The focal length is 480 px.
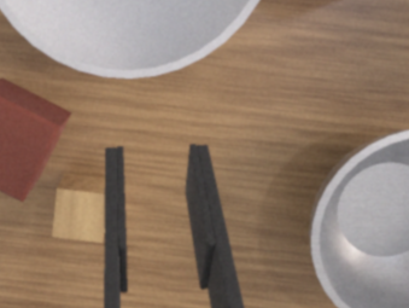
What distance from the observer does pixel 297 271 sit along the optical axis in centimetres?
23.0

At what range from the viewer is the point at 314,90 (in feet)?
0.688

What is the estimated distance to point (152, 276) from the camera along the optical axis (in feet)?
0.729

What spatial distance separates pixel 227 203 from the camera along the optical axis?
218 millimetres

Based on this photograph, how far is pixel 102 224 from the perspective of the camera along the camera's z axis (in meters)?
0.192
